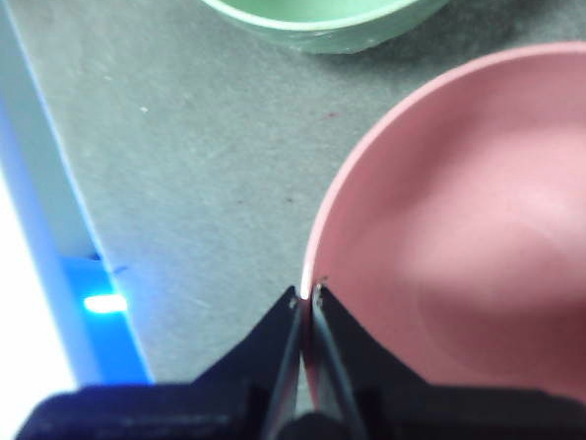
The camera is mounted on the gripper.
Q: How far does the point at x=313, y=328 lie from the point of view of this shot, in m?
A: 0.113
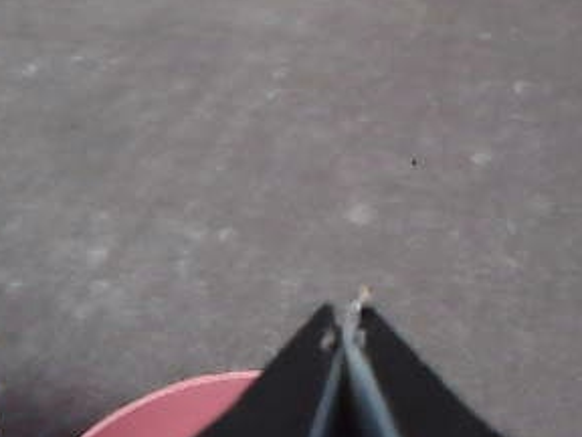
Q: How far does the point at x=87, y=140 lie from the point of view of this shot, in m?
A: 0.590
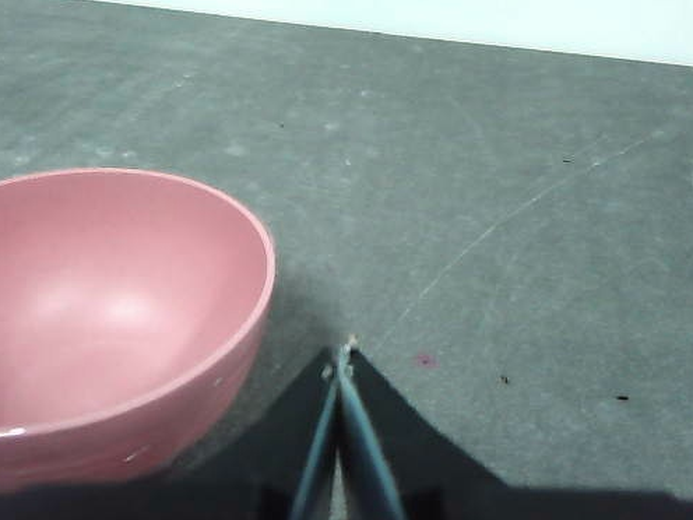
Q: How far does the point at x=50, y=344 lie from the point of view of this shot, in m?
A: 0.271
